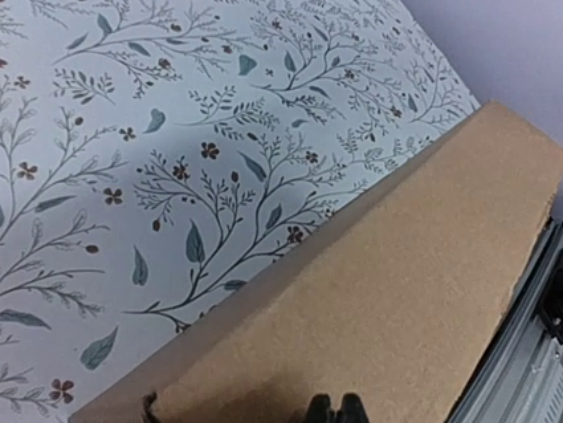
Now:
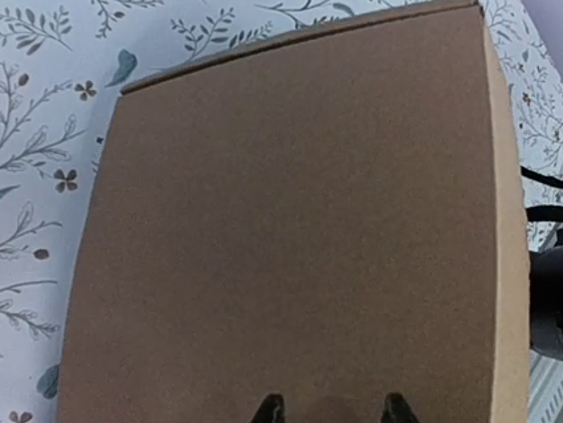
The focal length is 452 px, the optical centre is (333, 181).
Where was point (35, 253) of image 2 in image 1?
[86, 248]
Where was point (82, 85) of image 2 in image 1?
[125, 130]
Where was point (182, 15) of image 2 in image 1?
[196, 88]
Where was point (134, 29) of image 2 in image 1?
[161, 95]
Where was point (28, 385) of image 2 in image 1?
[72, 356]
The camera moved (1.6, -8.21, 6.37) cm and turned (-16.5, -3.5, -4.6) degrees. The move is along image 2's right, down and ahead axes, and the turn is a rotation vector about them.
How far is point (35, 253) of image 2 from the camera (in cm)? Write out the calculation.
Same point in image 1: (86, 248)
Lens distortion: too large to triangulate
Depth by eye ≈ 19.7 cm
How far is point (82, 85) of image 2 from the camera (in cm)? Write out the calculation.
Same point in image 1: (125, 130)
Lens distortion: too large to triangulate
Depth by eye ≈ 23.2 cm
